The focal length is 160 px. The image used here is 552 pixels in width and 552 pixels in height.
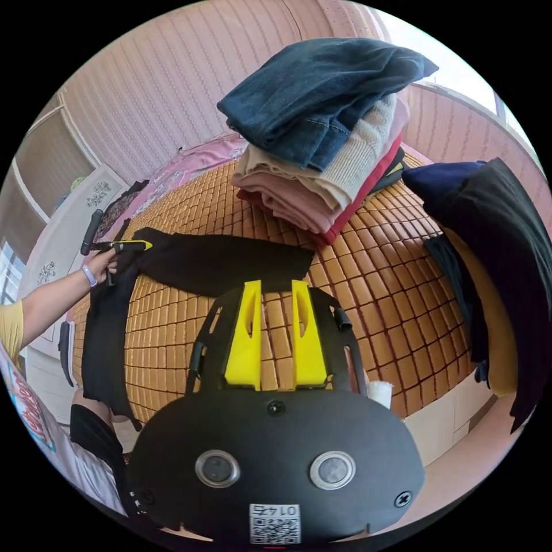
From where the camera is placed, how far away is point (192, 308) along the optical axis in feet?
0.85

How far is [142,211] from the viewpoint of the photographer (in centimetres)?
63.3

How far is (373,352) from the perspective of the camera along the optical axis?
0.546ft

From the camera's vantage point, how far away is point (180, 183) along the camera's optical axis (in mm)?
620

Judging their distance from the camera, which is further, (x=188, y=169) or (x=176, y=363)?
(x=188, y=169)

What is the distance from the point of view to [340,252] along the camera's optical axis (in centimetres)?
23.9

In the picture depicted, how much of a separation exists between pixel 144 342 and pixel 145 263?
220mm

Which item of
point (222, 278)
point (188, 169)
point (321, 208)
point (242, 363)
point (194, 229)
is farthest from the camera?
point (188, 169)

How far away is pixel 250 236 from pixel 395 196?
0.34 metres

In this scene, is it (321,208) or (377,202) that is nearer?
(321,208)

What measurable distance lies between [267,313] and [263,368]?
0.252 ft

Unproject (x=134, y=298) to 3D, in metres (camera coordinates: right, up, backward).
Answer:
(-0.365, -0.041, -0.319)

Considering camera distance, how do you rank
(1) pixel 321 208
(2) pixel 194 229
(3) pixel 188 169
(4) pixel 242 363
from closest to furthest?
1. (4) pixel 242 363
2. (1) pixel 321 208
3. (2) pixel 194 229
4. (3) pixel 188 169

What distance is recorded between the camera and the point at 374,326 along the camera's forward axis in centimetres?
18.0

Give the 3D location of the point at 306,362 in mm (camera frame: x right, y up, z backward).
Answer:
(13, -34, -64)

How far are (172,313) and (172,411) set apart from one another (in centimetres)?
27.9

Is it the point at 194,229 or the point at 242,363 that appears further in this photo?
the point at 194,229

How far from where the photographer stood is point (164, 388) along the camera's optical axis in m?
0.20

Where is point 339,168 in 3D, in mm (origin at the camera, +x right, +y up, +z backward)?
(66, 120, -138)

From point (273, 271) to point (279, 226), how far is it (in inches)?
3.93

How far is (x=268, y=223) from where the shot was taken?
30.5cm

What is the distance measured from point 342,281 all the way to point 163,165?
6.661ft

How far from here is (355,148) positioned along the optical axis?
126 millimetres
